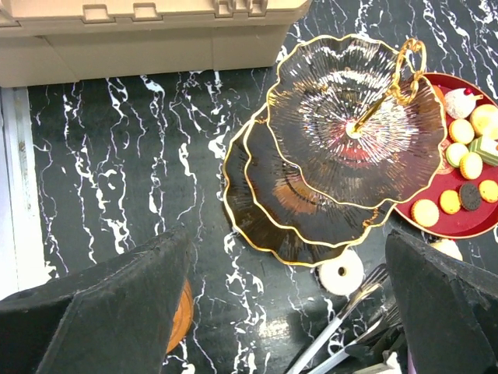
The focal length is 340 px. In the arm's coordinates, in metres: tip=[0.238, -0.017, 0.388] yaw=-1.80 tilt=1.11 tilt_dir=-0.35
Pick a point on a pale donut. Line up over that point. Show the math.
Pale donut: at (340, 274)
Going straight down, the gripper lands at: (233, 254)
Gap right in the image ≈ 0.161 m
Gap up in the image ≈ -0.030 m
Image right, in the arm's axes = (cos(yaw), sin(yaw)) = (cos(-1.80), sin(-1.80)) = (-0.227, -0.974)
Image up, in the arm's axes = (-sin(yaw), cos(yaw)) = (0.974, -0.227)
Move = gap right · image right + gap up · image up = 0.161 · (-0.227, -0.974) + (-0.030) · (0.974, -0.227) = (-0.066, -0.150) m
Target = tip + move = (0.238, -0.017) + (-0.066, -0.150) = (0.172, -0.167) m
Length of the move = √((-0.066)² + (-0.150)²) = 0.164 m
Lined up to begin with (within 0.02 m)? 0.164 ≥ 0.02, so no
